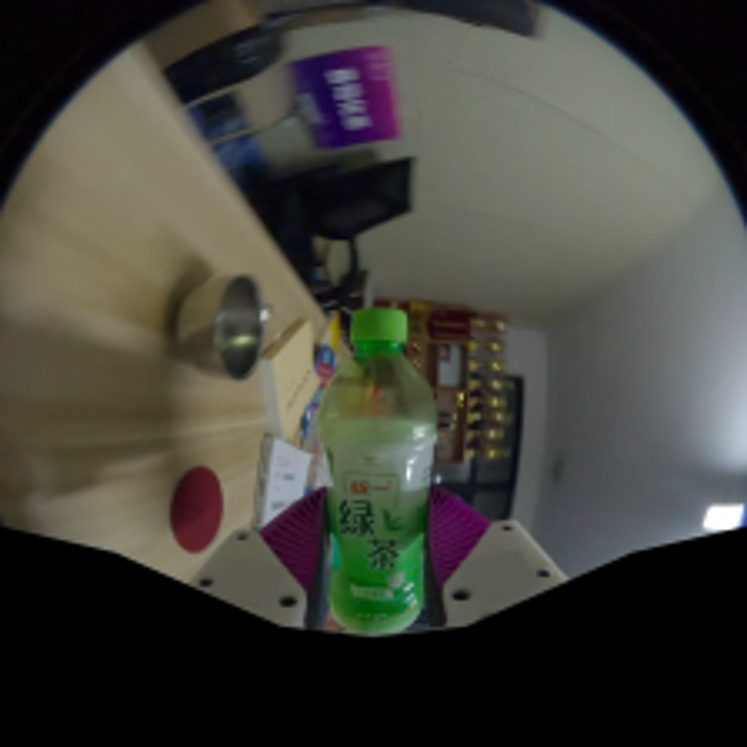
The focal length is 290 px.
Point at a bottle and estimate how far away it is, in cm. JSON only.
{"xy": [378, 468], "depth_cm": 10.7}
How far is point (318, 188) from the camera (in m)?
1.033
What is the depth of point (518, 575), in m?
0.063
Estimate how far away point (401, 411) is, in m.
0.109
